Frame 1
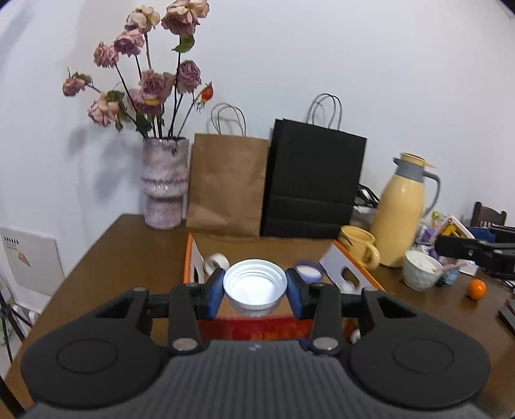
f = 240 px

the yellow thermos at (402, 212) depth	0.554m
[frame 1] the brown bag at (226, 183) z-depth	0.644m
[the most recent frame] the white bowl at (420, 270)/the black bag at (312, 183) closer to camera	The white bowl
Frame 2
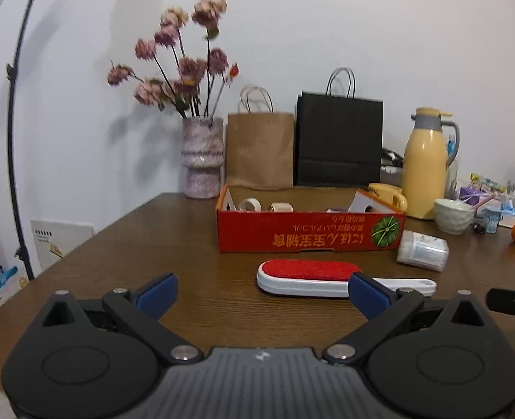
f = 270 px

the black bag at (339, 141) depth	0.731m
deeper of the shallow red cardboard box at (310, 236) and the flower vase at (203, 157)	The flower vase
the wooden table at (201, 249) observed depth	0.441m
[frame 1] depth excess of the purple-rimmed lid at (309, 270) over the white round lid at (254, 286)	0.379m
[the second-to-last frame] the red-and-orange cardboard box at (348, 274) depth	0.467m
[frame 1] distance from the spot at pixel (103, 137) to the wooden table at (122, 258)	0.406m
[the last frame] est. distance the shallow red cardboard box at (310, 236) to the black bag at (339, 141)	0.417m
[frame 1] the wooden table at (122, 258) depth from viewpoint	0.464m
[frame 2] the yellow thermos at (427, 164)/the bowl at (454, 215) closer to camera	The bowl
